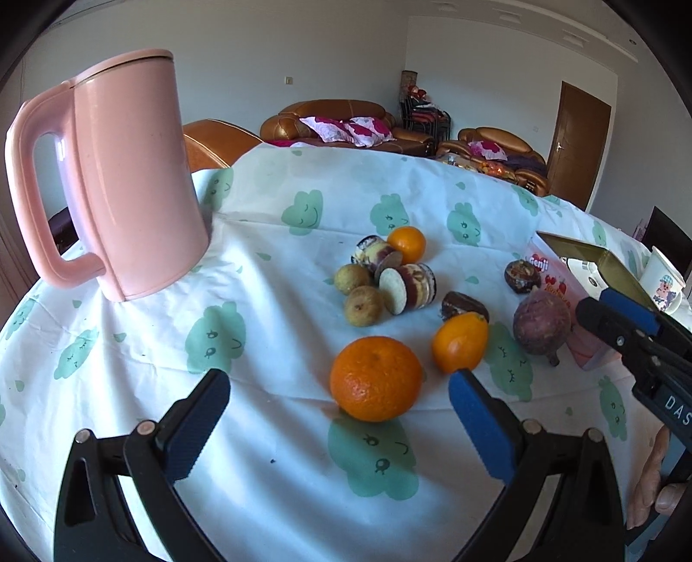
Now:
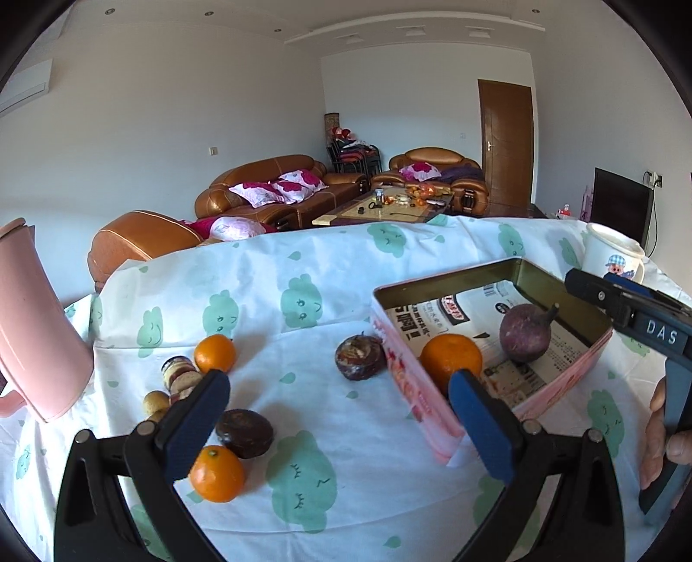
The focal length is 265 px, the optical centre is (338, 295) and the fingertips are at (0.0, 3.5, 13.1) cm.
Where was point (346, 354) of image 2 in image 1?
[517, 270]
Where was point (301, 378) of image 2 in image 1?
[483, 282]
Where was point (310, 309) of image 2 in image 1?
[471, 232]
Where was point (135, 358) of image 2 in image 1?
[287, 235]
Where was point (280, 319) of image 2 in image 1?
[448, 233]
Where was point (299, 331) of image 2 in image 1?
[467, 247]
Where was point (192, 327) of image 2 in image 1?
[358, 218]
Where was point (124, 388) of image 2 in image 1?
[280, 262]
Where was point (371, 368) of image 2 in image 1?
[533, 286]
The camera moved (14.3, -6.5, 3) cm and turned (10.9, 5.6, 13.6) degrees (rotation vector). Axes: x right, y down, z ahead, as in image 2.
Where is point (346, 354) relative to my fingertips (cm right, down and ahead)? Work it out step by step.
Match in image 1: (517, 270)
Lens distortion: too large to triangulate
Depth ≈ 20.0 cm
Right of the camera = (x − centre x) × depth ÷ focal length = (346 − 338) × 20.0 ÷ 265 = 0.6 cm
Down from the camera = (y − centre y) × depth ÷ focal length = (354 − 295) × 20.0 ÷ 265 = 4.5 cm
From the fingertips = (right, down, depth) − fingertips = (0.6, 4.5, 20.0) − (0.0, 3.5, 13.1) = (0.6, 1.0, 6.9) cm
Would closing now pinch that exact spot? no
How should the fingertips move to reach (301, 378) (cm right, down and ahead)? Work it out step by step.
Match in image 1: (483, 282)
Lens distortion: too large to triangulate
Depth ≈ 20.7 cm
Right of the camera ≈ -3.0 cm
Down from the camera ≈ 6.7 cm
From the fingertips = (right, down, depth) − fingertips = (-3.0, 6.7, 20.7) − (0.0, 3.5, 13.1) = (-3.0, 3.2, 7.6) cm
Would closing now pinch that exact spot? no
